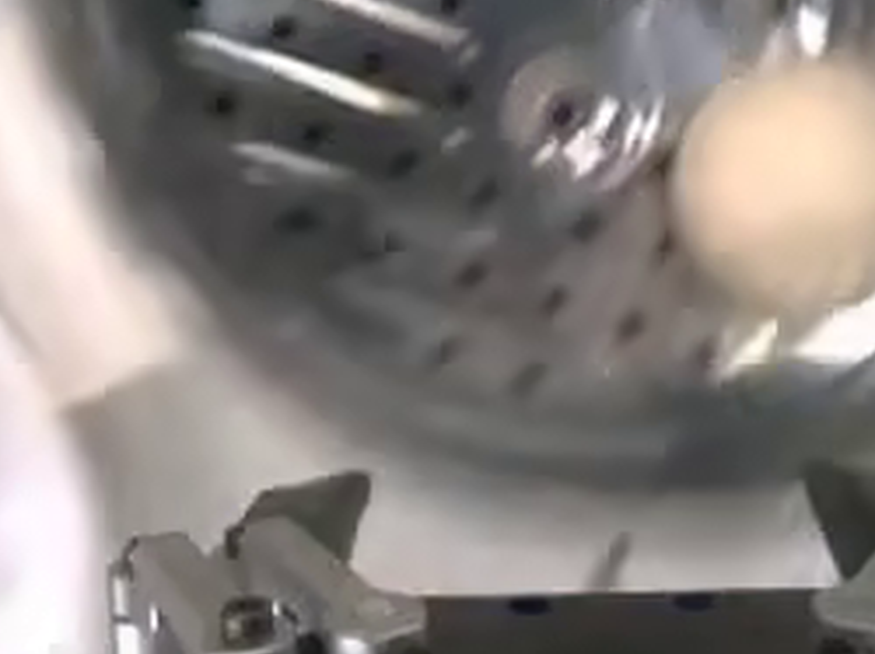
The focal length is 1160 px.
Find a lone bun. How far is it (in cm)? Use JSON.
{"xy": [810, 169], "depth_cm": 31.0}
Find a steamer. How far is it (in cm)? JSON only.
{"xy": [642, 1], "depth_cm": 33.3}
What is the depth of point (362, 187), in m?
0.317
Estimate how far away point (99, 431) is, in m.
0.440
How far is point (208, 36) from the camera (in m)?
0.303
